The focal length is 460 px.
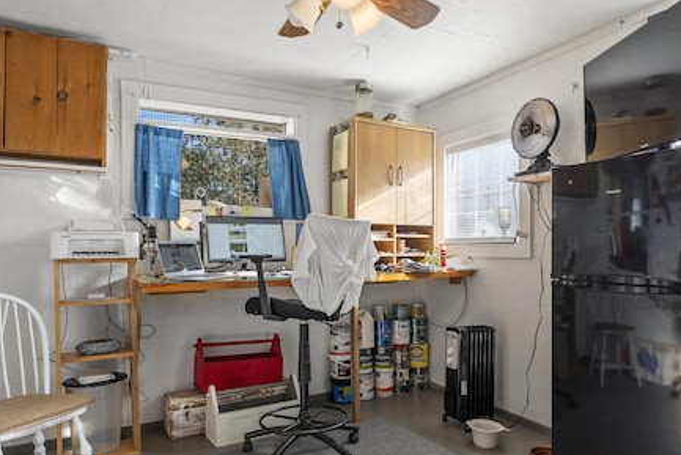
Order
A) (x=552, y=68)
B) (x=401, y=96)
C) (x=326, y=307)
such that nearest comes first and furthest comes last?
(x=326, y=307)
(x=552, y=68)
(x=401, y=96)

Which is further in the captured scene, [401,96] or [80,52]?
[401,96]

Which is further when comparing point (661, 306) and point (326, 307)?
point (326, 307)

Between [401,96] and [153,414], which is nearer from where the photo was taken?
[153,414]

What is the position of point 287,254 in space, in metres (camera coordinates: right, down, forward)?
(-0.39, 0.20, 3.33)

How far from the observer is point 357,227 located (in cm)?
256

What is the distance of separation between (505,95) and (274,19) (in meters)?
1.72

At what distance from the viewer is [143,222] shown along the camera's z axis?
9.66 feet

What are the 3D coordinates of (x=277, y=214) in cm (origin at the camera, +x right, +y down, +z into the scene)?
(-48, -9, 343)

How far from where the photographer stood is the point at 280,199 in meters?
3.43

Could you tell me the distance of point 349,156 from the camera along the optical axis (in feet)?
11.2

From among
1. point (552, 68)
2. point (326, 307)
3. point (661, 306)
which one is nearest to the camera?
point (661, 306)

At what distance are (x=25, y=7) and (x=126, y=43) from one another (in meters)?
0.54

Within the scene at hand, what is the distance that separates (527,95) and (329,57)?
1350 millimetres

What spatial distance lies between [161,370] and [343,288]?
144cm

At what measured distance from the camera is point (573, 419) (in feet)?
6.65

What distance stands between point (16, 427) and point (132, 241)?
1104mm

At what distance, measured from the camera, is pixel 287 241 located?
3366 millimetres

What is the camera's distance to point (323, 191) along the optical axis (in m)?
3.64

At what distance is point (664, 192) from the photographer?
1750 mm

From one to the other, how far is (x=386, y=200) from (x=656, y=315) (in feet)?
6.71

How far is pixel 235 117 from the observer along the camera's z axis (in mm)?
3407

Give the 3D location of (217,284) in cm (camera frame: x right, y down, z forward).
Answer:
(-71, 33, 261)
